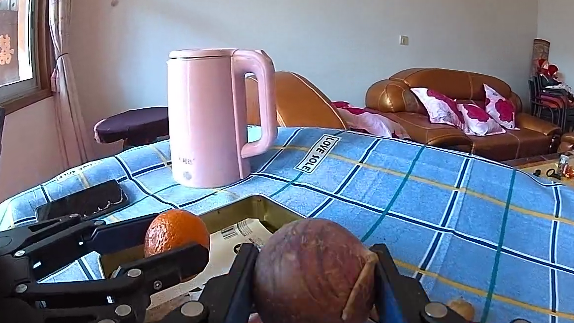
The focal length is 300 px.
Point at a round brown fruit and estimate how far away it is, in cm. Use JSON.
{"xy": [311, 272], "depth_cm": 8.7}
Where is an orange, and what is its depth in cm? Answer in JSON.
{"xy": [177, 228], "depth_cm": 16.3}
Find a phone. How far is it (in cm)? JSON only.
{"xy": [95, 201], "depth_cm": 37.4}
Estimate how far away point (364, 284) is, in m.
0.09
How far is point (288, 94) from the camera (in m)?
1.28
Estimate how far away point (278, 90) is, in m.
1.31
